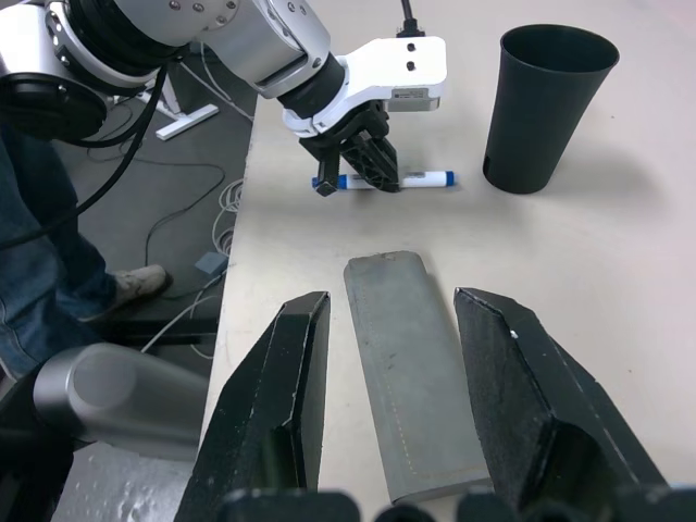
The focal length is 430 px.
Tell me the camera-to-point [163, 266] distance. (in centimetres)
116.6

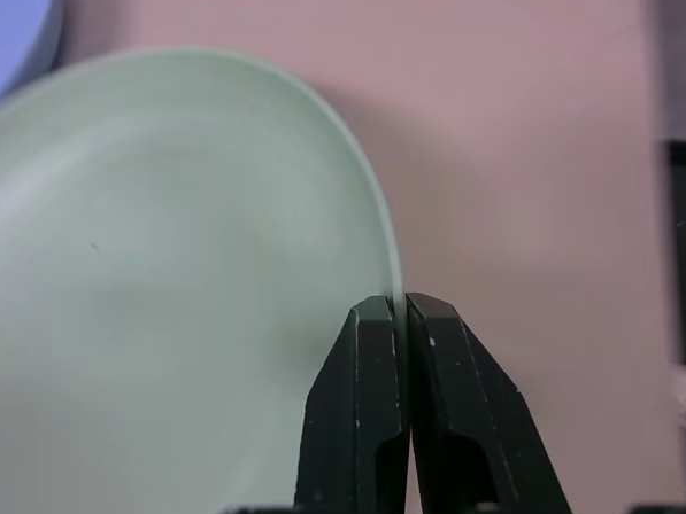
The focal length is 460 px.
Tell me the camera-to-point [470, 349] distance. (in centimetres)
7.5

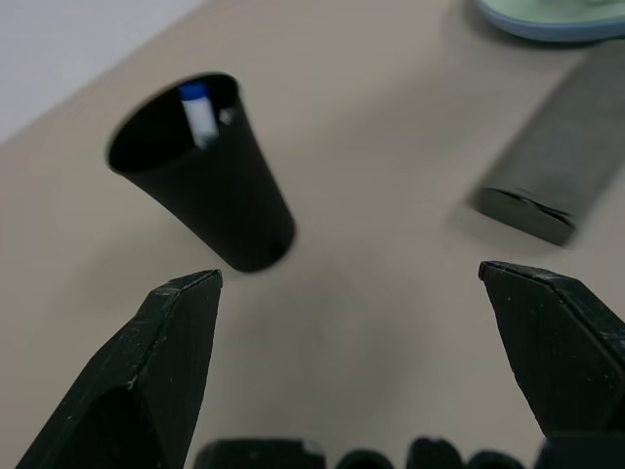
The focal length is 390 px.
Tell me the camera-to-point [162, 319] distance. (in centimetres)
7.1

